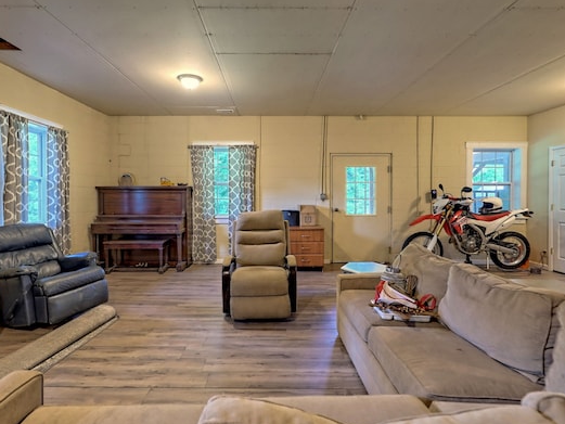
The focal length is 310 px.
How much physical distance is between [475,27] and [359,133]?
3047mm

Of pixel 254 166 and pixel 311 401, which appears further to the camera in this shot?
pixel 254 166

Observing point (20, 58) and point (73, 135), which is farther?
point (73, 135)

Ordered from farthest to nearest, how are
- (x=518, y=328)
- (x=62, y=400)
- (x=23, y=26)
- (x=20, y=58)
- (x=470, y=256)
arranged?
(x=470, y=256)
(x=20, y=58)
(x=23, y=26)
(x=62, y=400)
(x=518, y=328)

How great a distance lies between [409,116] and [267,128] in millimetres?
2594

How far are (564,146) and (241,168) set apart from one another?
5.17 m

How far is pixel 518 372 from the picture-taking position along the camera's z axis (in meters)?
1.45

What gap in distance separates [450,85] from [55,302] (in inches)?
203

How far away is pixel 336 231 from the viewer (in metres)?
5.85

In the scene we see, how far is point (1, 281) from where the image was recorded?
2750 millimetres

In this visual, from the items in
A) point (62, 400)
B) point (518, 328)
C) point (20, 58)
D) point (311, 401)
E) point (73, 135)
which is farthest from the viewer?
point (73, 135)

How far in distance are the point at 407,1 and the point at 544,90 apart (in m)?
3.28

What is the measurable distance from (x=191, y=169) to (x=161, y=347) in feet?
12.2

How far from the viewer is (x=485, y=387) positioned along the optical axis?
1.33 m

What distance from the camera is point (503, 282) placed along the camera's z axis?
1.75m

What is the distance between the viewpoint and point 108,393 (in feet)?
6.42

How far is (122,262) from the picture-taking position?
531 cm

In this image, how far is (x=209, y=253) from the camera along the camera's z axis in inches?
224

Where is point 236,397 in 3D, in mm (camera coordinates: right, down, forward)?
(-92, 369, 624)

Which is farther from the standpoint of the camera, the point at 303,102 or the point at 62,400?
the point at 303,102

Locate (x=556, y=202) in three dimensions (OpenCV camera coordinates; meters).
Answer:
(4.39, -0.16, 5.22)

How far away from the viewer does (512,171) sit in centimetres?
591

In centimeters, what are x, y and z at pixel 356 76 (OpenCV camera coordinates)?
(89, -165, 382)
